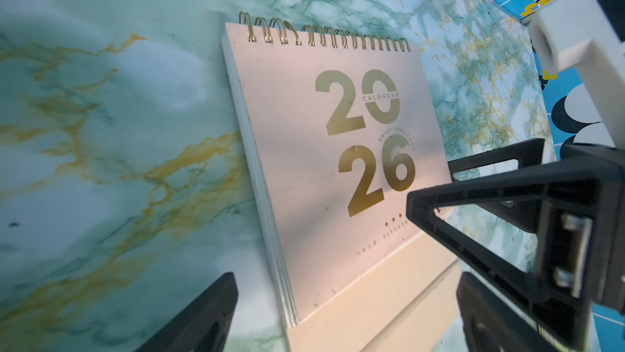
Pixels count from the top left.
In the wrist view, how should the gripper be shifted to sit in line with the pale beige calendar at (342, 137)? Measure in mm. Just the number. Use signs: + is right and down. [0, -32]
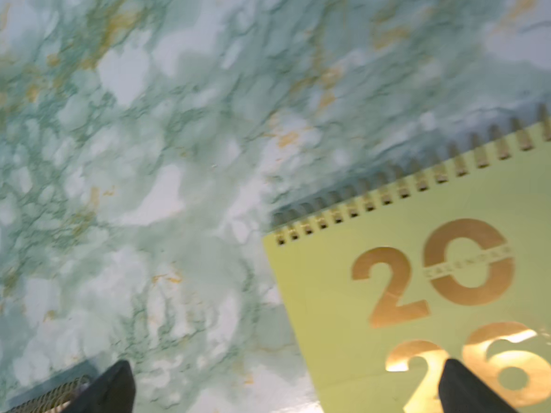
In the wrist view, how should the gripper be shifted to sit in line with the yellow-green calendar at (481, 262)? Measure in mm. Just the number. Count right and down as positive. [88, -3]
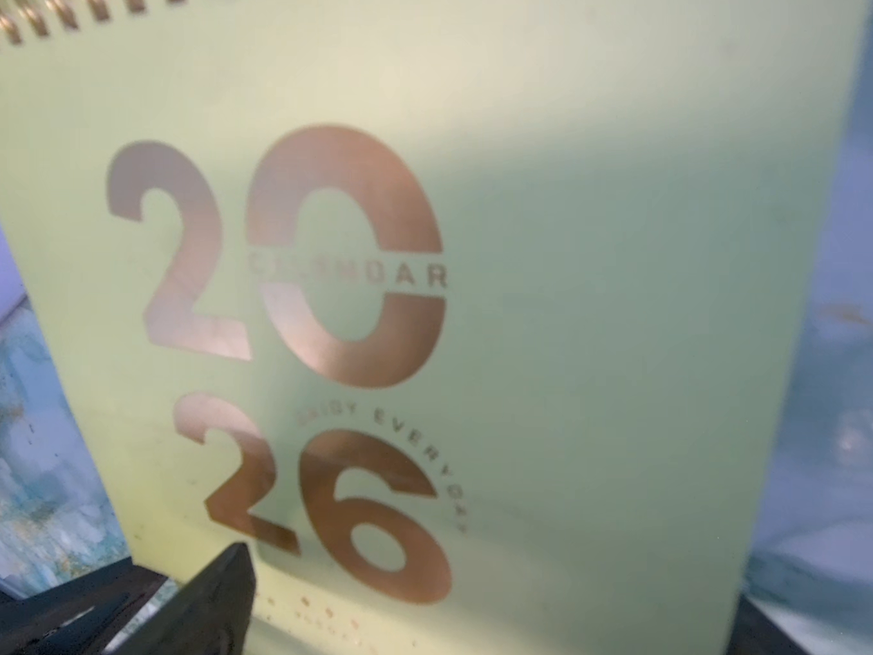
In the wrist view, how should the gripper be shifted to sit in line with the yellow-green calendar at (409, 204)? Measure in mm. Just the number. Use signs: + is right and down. [-5, -74]
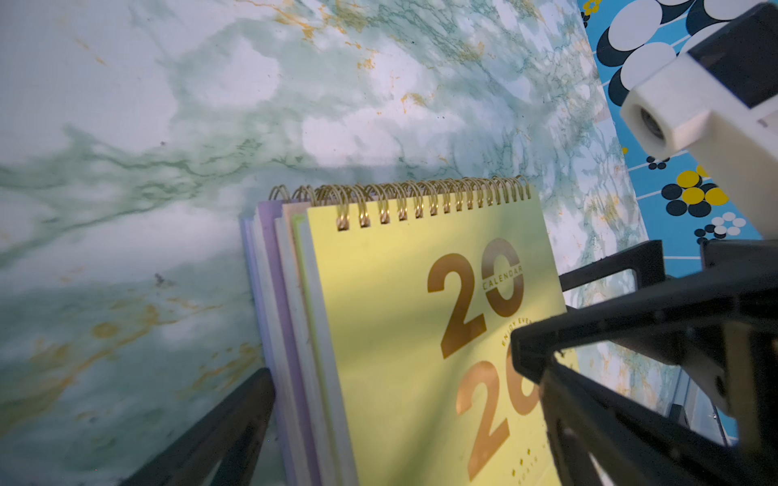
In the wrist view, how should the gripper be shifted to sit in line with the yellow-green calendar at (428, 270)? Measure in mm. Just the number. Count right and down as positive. [10, -24]
